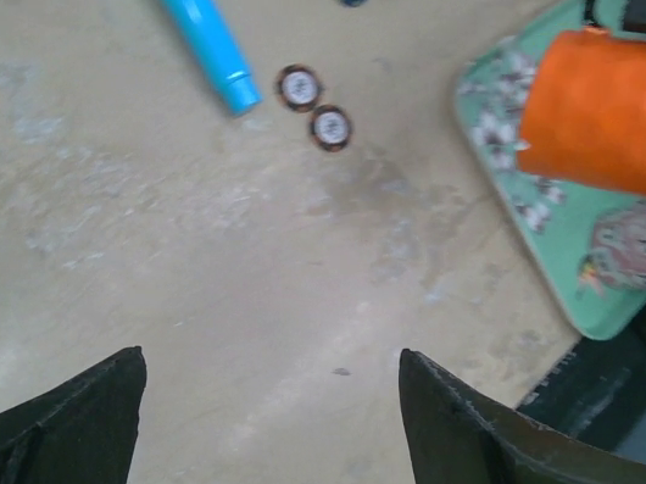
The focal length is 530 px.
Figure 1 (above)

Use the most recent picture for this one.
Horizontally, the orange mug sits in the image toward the right.
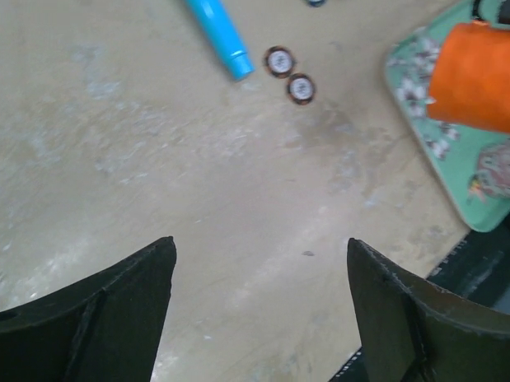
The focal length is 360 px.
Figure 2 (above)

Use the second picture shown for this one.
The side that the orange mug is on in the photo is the right.
